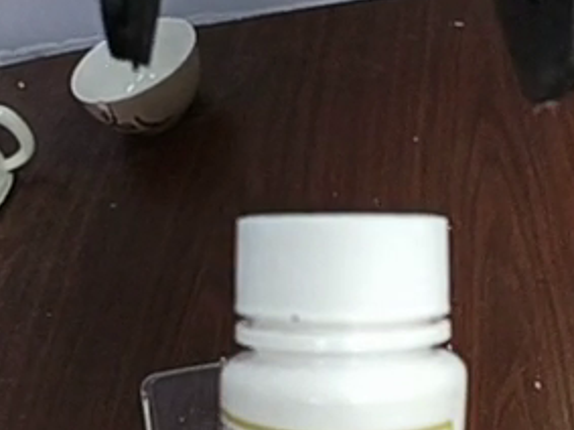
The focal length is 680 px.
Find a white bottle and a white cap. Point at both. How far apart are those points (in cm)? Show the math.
White bottle: pixel (345, 384), depth ≈ 7.4 cm
White cap: pixel (327, 268), depth ≈ 7.8 cm
Difference across the image ≈ 1.3 cm
Depth difference = 7.8 − 7.4 = 0.4 cm
Distance = √(difference across the image² + depth difference²) = √(1.3² + 0.4²) = 1.4 cm
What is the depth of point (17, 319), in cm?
45.8
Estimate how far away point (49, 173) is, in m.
0.580
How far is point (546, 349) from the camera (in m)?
0.351
